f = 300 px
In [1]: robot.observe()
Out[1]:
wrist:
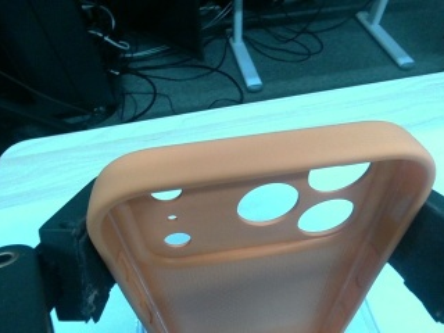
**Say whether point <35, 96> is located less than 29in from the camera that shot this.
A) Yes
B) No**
B) No

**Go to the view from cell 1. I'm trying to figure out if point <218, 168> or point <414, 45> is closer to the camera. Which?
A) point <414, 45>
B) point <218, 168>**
B) point <218, 168>

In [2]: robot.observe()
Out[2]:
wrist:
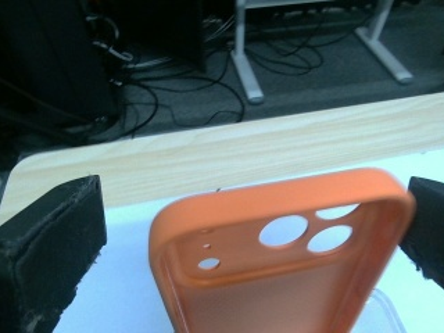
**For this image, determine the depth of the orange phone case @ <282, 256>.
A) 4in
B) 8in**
A) 4in

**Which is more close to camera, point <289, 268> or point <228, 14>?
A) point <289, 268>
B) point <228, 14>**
A) point <289, 268>

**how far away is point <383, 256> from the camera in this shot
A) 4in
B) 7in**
A) 4in

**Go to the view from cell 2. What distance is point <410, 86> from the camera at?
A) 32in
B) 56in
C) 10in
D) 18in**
B) 56in

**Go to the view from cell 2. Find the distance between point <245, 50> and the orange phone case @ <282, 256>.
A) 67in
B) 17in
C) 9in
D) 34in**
A) 67in

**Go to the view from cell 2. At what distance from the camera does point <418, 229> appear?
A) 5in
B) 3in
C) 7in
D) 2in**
B) 3in

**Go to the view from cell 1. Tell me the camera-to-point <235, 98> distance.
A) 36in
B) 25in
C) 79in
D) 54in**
D) 54in

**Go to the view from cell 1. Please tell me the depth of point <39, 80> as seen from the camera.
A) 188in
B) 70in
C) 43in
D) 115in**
C) 43in

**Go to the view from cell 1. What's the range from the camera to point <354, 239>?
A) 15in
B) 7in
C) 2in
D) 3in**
D) 3in

